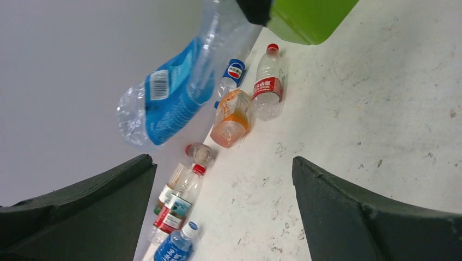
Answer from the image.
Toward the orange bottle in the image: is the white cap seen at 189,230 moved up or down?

Up.

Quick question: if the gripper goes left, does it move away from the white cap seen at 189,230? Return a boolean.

False

